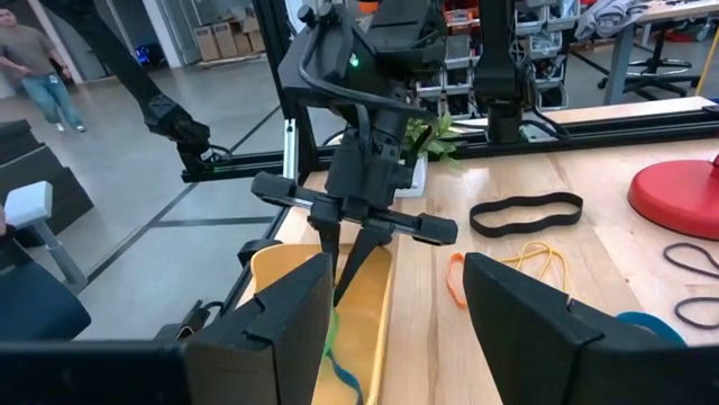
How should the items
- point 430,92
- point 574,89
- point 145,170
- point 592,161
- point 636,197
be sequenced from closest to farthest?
point 636,197 < point 592,161 < point 430,92 < point 574,89 < point 145,170

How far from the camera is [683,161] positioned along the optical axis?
46.7 centimetres

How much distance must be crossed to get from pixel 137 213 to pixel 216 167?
2.106 m

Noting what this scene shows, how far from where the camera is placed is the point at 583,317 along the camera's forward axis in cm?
6.6

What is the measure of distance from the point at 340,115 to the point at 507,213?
29.4 cm

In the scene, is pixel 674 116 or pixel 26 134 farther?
pixel 26 134

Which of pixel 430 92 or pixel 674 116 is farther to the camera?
pixel 430 92

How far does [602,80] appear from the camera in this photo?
9.628 ft

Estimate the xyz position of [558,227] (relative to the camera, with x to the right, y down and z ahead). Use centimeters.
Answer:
(24.1, 2.9, 44.3)

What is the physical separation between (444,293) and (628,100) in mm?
2963

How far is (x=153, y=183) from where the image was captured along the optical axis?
9.229ft

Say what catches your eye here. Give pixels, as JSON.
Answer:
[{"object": "person", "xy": [39, 68]}]

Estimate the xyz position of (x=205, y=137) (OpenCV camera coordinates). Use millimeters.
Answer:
(-310, -132, 720)

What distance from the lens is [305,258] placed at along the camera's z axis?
371 mm

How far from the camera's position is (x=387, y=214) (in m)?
0.318

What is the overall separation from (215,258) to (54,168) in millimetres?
1518

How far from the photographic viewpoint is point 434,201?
0.536m

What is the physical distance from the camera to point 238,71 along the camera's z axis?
526.3 centimetres
